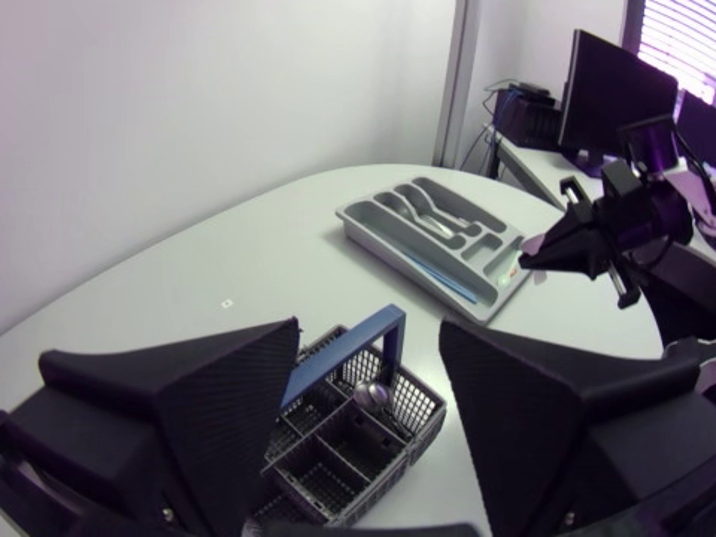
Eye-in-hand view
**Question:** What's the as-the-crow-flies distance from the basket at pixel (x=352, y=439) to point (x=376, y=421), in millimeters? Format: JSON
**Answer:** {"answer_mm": 73}

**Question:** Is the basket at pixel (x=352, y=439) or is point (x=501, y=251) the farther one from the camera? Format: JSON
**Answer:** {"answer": "point (x=501, y=251)"}

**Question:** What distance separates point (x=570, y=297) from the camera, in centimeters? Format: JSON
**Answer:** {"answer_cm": 58}

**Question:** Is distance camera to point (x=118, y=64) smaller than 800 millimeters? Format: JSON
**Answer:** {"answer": true}

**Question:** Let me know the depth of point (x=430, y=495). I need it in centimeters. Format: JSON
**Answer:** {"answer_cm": 33}

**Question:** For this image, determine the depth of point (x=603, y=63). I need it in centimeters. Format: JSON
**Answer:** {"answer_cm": 80}

